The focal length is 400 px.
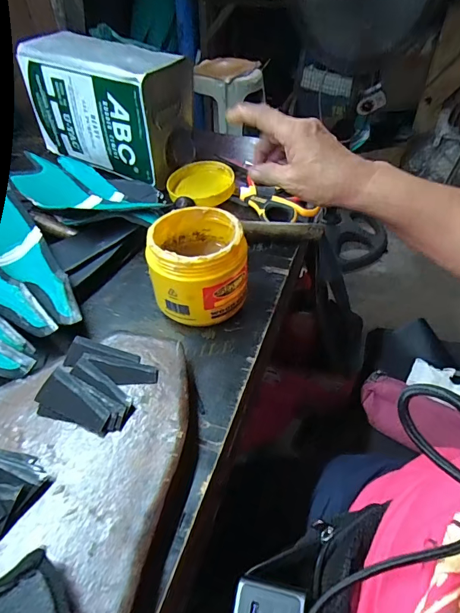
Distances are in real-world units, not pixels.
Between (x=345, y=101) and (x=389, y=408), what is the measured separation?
1984 millimetres

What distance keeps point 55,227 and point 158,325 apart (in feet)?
0.69

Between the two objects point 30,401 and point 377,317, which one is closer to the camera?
point 30,401

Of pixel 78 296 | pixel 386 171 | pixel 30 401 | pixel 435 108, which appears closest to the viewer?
pixel 30 401

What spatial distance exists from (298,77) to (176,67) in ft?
6.59

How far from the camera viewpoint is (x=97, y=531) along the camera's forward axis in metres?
0.26

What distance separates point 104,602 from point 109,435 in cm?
10.5

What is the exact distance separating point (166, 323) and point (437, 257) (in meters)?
0.26

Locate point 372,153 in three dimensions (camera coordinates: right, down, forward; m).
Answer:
(0.616, -0.663, 1.737)

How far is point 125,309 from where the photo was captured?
426mm

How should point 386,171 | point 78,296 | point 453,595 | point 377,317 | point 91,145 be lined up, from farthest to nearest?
point 377,317
point 91,145
point 78,296
point 386,171
point 453,595

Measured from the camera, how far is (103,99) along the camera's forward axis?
52.5 centimetres

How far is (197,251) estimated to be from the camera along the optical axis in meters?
0.45

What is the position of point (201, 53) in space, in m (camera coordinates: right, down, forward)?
(-0.154, -1.383, 2.194)

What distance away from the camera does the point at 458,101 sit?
5.077 ft

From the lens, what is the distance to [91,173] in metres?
0.57

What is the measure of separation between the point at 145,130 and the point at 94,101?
84 mm

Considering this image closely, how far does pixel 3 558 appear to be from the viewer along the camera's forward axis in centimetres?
24.7

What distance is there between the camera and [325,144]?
1.181 ft

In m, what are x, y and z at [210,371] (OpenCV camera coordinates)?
(-0.018, 0.060, 0.369)

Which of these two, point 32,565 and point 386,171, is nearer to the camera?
point 32,565

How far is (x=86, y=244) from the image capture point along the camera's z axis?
1.538 feet

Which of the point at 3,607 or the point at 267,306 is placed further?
the point at 267,306
